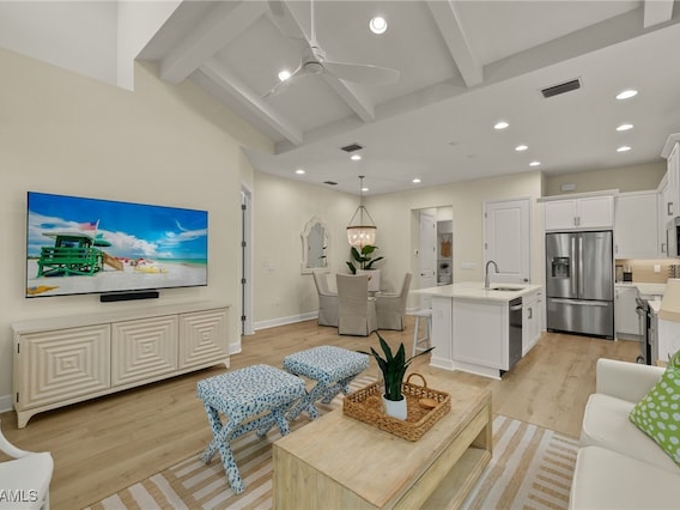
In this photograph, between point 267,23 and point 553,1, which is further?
point 267,23

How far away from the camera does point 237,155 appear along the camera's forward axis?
14.4 ft

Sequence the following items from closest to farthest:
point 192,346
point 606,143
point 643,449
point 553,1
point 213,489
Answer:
point 643,449 → point 213,489 → point 553,1 → point 192,346 → point 606,143

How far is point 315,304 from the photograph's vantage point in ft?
22.5

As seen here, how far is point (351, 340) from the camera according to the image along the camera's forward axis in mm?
4986

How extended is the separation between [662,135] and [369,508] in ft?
18.1

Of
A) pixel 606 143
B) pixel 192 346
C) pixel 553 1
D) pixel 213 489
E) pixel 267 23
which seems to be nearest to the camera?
pixel 213 489

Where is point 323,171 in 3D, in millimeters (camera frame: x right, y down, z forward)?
(-292, -1491, 5881)

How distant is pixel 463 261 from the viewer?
6542 millimetres

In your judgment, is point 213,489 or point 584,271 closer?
point 213,489

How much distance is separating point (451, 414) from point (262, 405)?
3.36 feet

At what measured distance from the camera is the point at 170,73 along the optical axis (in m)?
3.50

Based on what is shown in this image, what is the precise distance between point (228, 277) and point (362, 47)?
3.04 m

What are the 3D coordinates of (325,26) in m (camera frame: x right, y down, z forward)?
(-0.13, -1.92, 2.76)

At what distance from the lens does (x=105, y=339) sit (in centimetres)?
283

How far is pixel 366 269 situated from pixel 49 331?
559cm

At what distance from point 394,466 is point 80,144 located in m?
3.70

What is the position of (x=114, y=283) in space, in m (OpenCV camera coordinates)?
(-2.23, 0.28, 3.22)

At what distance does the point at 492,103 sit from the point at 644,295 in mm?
2655

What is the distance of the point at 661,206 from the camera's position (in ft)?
15.6

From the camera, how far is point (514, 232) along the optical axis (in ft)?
19.4

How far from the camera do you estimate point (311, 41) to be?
214 cm

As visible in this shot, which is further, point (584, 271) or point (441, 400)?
point (584, 271)
